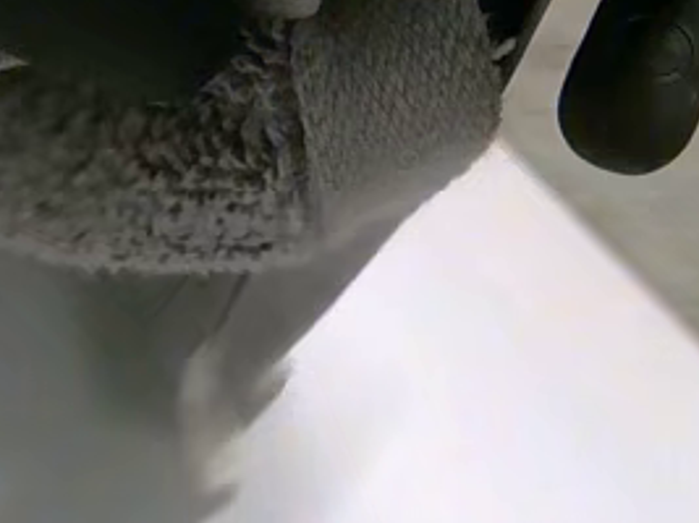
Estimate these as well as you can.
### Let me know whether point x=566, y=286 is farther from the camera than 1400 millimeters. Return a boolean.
false

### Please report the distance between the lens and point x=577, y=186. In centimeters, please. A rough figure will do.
72 centimeters

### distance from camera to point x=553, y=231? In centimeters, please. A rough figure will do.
68 centimeters

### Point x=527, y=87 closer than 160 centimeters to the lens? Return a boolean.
true

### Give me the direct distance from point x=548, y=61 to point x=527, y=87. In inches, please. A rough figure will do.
1 inch

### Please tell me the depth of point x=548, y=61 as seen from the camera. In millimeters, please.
704 millimeters

